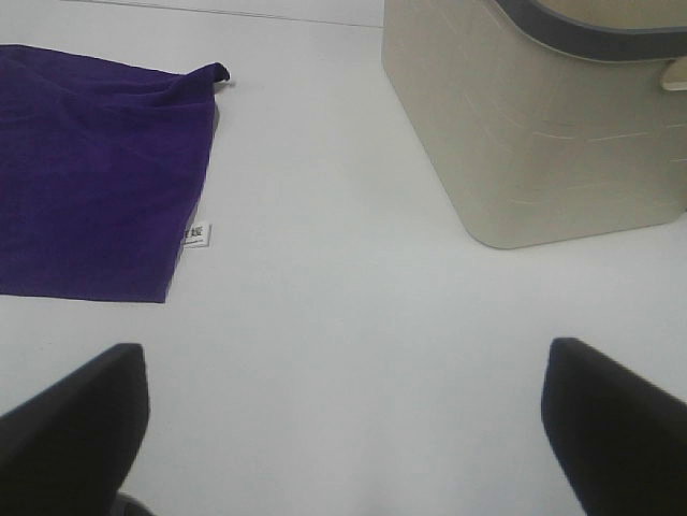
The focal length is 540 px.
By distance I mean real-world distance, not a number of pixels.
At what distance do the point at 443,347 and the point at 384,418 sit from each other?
69 mm

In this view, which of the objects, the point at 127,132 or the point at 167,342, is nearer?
the point at 167,342

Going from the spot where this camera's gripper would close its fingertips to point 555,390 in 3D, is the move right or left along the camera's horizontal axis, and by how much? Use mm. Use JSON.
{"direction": "right", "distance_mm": 45}

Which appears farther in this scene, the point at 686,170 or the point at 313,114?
the point at 313,114

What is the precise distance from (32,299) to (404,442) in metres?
0.278

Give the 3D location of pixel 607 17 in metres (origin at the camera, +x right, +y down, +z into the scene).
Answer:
(0.246, -0.207, 0.507)

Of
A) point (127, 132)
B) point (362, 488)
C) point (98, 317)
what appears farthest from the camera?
point (127, 132)

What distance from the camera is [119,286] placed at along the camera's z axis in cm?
40.0

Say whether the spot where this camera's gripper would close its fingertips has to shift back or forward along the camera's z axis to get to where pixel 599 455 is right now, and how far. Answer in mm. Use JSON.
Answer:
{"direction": "back", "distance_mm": 21}

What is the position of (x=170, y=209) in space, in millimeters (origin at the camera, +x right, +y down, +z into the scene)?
(-145, -25, 450)

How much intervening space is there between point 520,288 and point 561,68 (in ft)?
0.586

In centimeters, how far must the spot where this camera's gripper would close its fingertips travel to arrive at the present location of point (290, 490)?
23.0

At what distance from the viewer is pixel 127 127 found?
50.8 centimetres

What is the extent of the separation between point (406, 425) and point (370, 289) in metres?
0.105

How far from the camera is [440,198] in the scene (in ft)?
1.565

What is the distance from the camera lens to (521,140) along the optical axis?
13.81 inches

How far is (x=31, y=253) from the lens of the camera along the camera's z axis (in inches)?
16.25

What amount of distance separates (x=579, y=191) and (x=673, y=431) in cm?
34.5

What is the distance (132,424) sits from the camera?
0.111m

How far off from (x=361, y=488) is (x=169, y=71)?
463 millimetres

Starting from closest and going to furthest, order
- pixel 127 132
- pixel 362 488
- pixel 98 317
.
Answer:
pixel 362 488, pixel 98 317, pixel 127 132

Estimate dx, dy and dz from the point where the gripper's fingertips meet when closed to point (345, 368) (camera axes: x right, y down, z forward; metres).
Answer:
(0.001, 0.057, 0.248)

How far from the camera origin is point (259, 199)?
1.524ft

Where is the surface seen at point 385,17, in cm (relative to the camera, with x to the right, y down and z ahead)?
(4.4, -23.0, 56.2)

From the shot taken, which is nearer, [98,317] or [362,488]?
[362,488]

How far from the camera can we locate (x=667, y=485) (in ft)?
0.263

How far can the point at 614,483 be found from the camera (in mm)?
95
